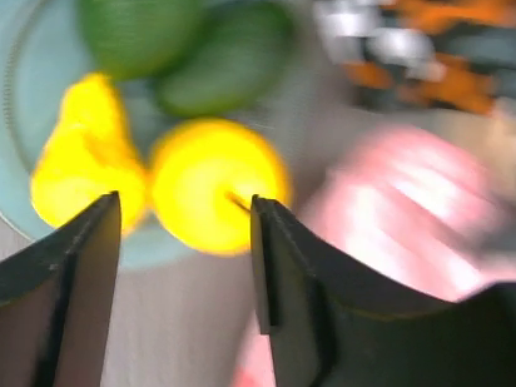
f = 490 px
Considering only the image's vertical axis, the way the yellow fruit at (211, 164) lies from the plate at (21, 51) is down.
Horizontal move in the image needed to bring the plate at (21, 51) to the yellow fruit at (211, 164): right.
